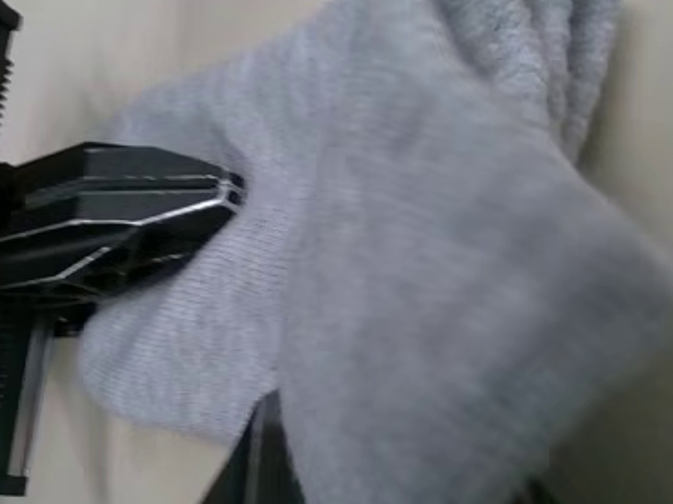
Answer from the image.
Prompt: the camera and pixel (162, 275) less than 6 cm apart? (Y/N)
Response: N.

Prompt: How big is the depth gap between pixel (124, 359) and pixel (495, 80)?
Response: 6 cm.

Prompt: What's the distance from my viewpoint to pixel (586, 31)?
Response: 9 cm.

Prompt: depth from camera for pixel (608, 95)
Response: 9 cm.

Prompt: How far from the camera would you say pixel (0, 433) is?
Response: 17 cm.

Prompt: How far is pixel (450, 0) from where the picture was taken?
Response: 9 cm.

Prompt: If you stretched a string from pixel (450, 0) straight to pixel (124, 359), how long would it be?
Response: 10 cm.

